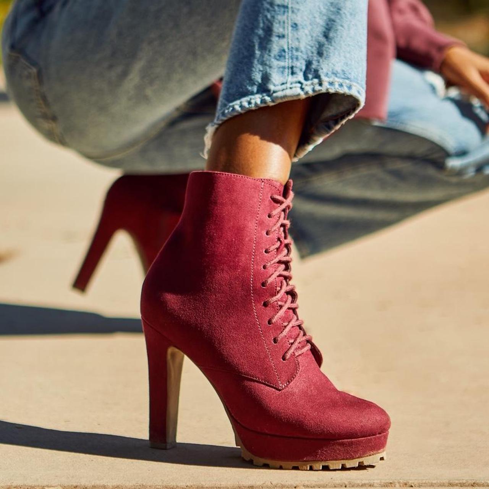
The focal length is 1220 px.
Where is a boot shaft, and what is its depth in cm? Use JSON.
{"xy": [225, 279], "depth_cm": 101.7}
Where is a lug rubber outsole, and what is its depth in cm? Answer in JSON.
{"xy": [315, 463], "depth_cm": 100.1}
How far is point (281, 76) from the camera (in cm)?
102.7
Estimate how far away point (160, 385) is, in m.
1.059
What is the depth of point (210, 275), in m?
1.019
